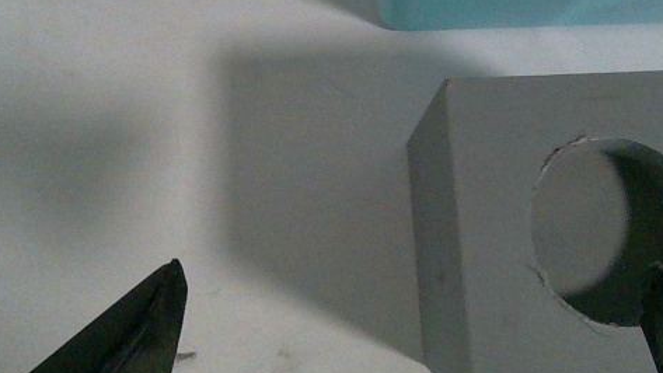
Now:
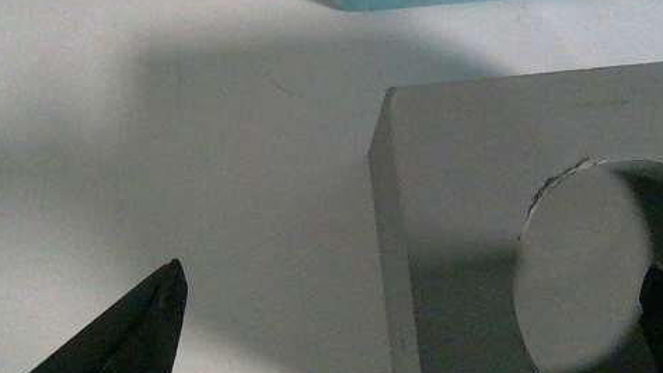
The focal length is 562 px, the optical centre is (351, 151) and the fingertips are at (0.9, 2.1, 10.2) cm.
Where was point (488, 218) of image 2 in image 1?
[513, 174]
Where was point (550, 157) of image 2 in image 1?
[557, 133]
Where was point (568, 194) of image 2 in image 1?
[568, 163]
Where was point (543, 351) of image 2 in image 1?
[548, 276]
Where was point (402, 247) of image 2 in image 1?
[447, 197]
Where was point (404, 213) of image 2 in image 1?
[454, 168]
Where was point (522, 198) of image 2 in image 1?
[537, 161]
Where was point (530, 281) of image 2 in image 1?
[540, 225]
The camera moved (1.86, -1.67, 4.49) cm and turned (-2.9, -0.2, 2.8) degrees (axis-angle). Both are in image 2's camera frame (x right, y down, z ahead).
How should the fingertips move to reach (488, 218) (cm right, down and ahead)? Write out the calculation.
Match in image 1: (513, 174)
Lens distortion: small
With the camera's turn undone = (513, 174) rotated by (2.9, 0.2, -2.8) degrees = (515, 138)
Shift in y = 138 - 218 = -80 px
Pixels from centre = 138 - 151 = -13 px
Depth = (focal length · move down - pixels from centre · move ahead) / shift = (562 · (-1.67) - (-13) · 4.49) / (-80) = (-938.54 - (-58.37)) / (-80) = -880.17 / (-80) = 11.0 cm
Right of the camera = (x - centre x) · depth / focal length = (488 - 351) · 11.0 / 562 = 2.7 cm
Down from the camera = (y - centre y) · depth / focal length = (218 - 151) · 11.0 / 562 = 1.3 cm
Offset = (right, down, depth) - fingertips = (2.7, 1.3, 11.0) - (0.9, 2.1, 10.2) = (1.8, -0.8, 0.8) cm
Would the fingertips close on that exact spot? maybe
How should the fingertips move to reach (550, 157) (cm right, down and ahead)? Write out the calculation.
Match in image 1: (557, 133)
Lens distortion: small
With the camera's turn undone = (557, 133) rotated by (2.9, 0.2, -2.8) degrees = (558, 94)
Shift in y = 94 - 157 = -63 px
Pixels from centre = 94 - 151 = -57 px
Depth = (focal length · move down - pixels from centre · move ahead) / shift = (562 · (-1.67) - (-57) · 4.49) / (-63) = (-938.54 - (-255.93)) / (-63) = -682.61 / (-63) = 10.8 cm
Right of the camera = (x - centre x) · depth / focal length = (550 - 351) · 10.8 / 562 = 3.8 cm
Down from the camera = (y - centre y) · depth / focal length = (157 - 151) · 10.8 / 562 = 0.1 cm
Offset = (right, down, depth) - fingertips = (3.8, 0.1, 10.8) - (0.9, 2.1, 10.2) = (2.9, -2.0, 0.6) cm
Would the fingertips close on that exact spot? no
